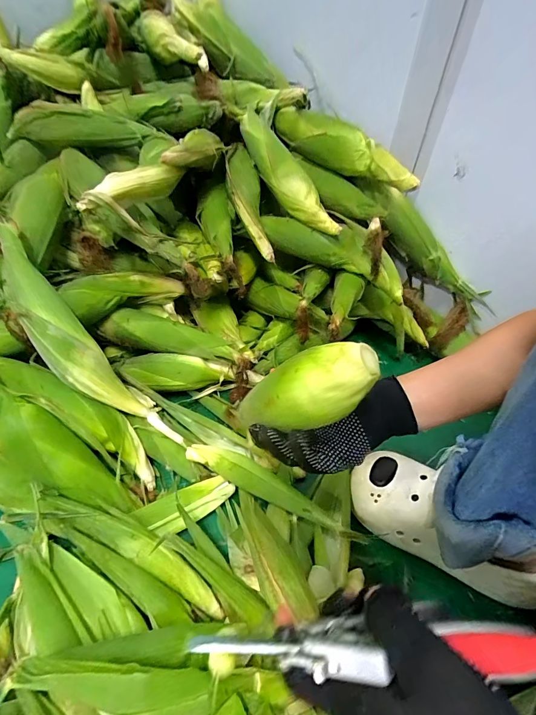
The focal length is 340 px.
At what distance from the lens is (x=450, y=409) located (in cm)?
32.0

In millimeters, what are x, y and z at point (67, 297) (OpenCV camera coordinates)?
(-303, -90, 515)

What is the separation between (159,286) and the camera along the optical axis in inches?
23.66

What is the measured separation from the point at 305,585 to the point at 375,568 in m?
0.158

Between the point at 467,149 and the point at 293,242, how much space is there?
1.017 feet

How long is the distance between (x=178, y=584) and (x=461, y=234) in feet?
2.286

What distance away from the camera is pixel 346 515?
0.440 meters

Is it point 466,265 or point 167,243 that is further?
point 466,265

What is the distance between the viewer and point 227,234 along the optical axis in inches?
22.87

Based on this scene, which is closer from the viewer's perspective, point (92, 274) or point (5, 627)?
point (5, 627)

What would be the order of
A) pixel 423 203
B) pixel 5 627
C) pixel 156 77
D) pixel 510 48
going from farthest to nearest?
pixel 156 77 → pixel 423 203 → pixel 510 48 → pixel 5 627

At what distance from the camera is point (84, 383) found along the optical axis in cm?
45.8

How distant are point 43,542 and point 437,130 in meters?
0.788

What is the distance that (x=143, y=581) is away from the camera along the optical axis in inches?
15.25

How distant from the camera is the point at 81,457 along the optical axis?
0.434 meters

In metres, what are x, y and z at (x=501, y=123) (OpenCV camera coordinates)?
(0.354, -0.356, 0.518)

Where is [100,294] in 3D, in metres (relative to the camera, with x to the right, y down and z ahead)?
(-0.267, -0.100, 0.546)

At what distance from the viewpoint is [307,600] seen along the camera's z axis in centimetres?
32.6

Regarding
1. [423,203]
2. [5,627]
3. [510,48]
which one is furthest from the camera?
[423,203]

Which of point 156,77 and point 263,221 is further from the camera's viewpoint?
point 156,77

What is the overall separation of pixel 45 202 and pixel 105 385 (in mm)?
350

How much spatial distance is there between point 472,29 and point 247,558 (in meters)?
0.747

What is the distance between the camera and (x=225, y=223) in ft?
1.954
